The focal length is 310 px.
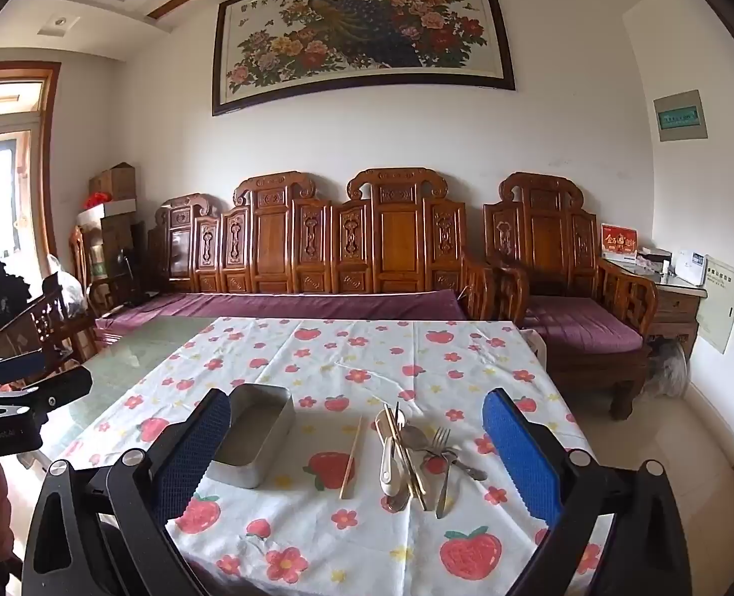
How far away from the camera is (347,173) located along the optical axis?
1598mm

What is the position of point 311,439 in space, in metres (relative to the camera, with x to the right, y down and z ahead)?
(-0.095, 0.248, 0.494)

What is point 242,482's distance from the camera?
1.223 feet

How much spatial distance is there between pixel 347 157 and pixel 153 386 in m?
1.442

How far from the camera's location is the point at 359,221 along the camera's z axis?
1.598m

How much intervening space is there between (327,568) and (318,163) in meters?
1.734

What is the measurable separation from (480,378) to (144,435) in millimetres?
733

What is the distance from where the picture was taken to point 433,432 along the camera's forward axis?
49.7 centimetres

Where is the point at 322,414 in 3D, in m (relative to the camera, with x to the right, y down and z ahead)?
(-0.084, 0.223, 0.558)

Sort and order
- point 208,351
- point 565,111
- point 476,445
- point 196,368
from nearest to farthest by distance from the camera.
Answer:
point 476,445 < point 196,368 < point 208,351 < point 565,111

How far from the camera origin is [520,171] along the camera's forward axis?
1.444 meters

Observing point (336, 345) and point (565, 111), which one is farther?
point (565, 111)

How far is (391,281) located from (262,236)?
0.778 meters

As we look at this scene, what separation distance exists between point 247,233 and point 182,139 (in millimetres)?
910

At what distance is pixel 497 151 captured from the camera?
1.433 metres

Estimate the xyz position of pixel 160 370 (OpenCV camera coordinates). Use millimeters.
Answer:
(-566, 196, 697)

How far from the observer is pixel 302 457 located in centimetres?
45.2

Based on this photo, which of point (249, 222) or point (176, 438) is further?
point (249, 222)

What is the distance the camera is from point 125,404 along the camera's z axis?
1.767ft

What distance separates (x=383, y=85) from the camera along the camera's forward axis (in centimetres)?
141.0

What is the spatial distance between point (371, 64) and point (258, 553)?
6.423 feet

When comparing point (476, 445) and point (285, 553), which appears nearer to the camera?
point (285, 553)

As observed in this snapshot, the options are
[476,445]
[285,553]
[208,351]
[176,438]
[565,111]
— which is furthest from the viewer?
[565,111]
